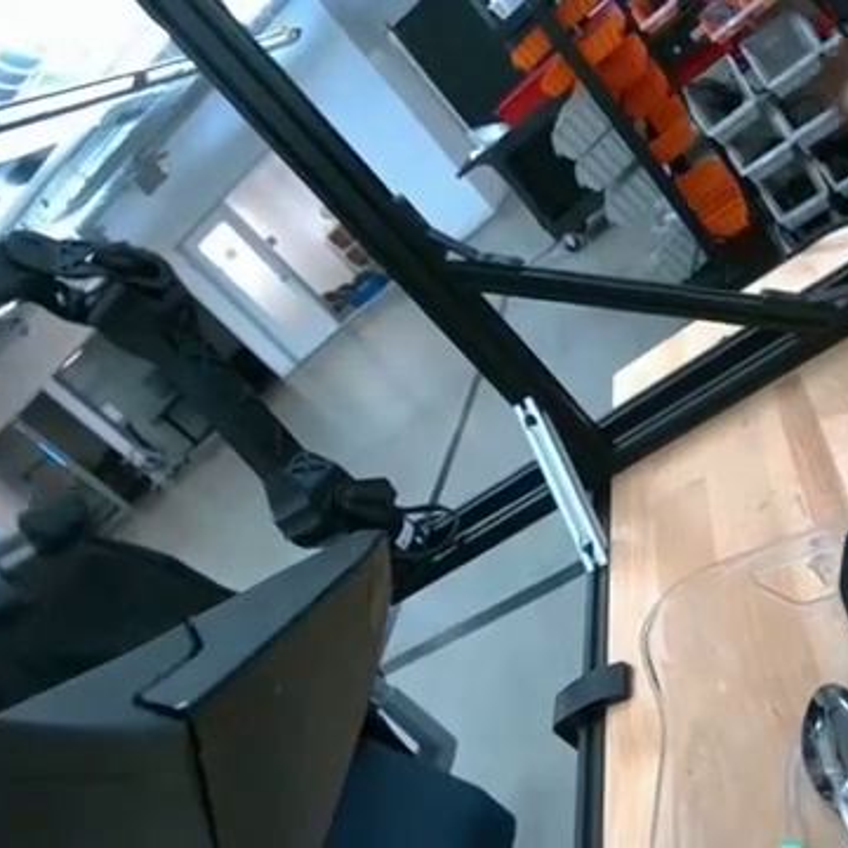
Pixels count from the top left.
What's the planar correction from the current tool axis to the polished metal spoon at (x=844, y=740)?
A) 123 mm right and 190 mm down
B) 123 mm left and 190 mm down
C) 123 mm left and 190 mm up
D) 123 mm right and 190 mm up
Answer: A)
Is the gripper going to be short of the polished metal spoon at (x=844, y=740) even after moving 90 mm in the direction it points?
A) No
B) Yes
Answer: B)
